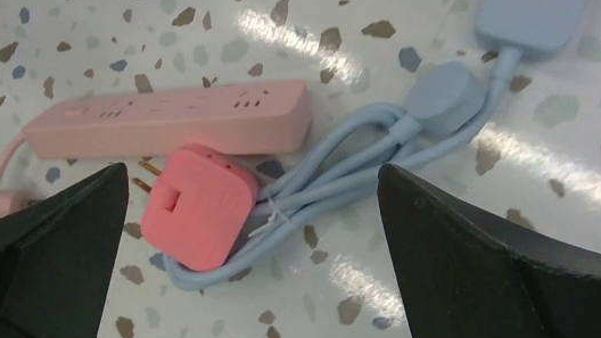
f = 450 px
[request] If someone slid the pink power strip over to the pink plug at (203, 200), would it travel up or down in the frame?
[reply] down
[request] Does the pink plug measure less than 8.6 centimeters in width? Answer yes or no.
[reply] yes
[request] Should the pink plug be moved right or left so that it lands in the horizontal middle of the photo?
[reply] right
